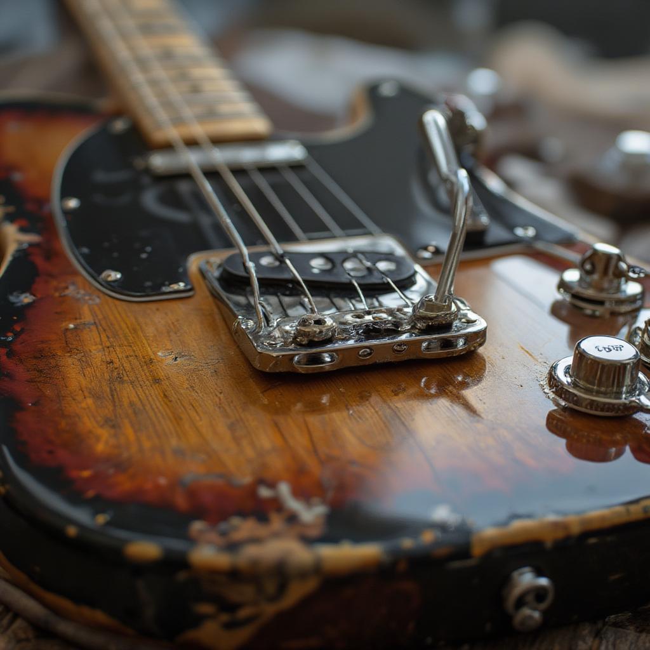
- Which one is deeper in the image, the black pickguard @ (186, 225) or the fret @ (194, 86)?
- The fret.
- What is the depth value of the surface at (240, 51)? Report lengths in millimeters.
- 807 mm.
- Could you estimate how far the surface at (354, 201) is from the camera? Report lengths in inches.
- 19.6 in.
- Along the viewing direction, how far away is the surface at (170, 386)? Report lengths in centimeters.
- 38.4 cm.
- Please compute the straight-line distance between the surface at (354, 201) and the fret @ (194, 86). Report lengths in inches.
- 5.7 in.
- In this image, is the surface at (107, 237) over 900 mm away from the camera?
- No.
